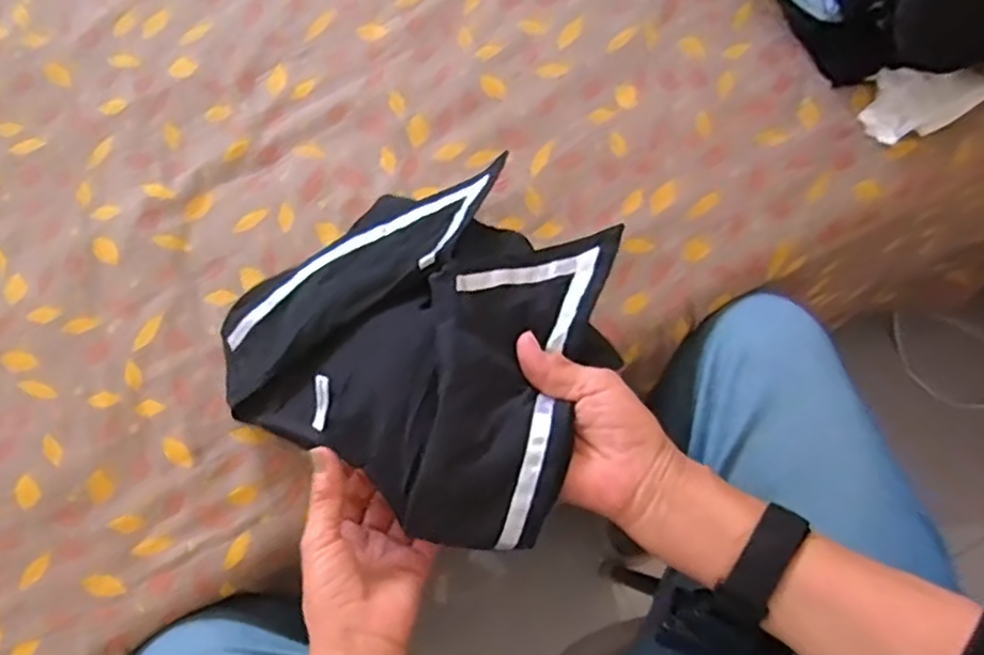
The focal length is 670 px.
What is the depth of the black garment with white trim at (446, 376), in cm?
45.0
